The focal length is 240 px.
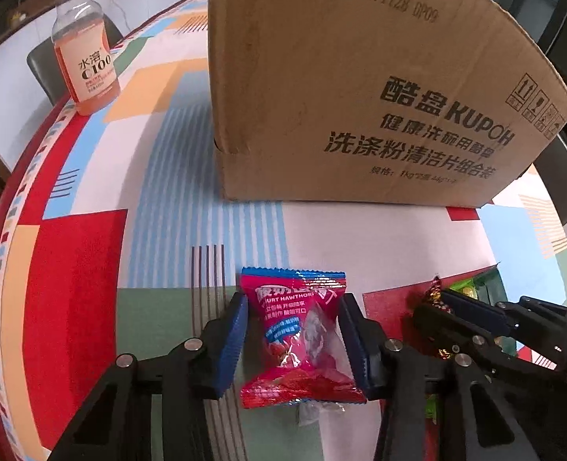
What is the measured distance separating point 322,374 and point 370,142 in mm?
108

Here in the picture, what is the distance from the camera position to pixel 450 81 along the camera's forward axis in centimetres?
7.0

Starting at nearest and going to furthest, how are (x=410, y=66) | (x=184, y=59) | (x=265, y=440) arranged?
1. (x=410, y=66)
2. (x=265, y=440)
3. (x=184, y=59)

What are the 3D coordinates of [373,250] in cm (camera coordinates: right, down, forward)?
(5.8, 1.3, 14.9)

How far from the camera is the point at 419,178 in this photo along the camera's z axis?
13.4 cm

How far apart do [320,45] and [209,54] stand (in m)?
0.04

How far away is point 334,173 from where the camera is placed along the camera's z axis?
5.08 inches

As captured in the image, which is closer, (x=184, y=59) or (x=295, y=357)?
(x=295, y=357)

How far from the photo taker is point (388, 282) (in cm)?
14.1

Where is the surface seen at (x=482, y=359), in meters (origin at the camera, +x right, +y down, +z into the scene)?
(0.085, 0.055, 0.067)

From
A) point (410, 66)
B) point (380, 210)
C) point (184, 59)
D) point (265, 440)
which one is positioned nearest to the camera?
point (410, 66)

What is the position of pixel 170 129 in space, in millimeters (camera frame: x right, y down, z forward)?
(-98, -87, 180)

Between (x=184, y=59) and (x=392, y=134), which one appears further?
(x=184, y=59)

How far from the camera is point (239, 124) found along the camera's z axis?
0.09m

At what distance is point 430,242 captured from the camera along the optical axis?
159 millimetres

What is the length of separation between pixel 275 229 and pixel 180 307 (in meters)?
0.07

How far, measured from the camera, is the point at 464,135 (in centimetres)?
9.7

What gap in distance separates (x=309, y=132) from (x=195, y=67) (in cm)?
24.2

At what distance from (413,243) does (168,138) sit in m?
0.21

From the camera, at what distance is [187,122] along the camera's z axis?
0.609 ft

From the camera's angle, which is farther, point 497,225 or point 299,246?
point 497,225

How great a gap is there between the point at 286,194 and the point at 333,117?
0.06 m

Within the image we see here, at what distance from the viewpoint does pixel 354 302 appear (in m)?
0.10
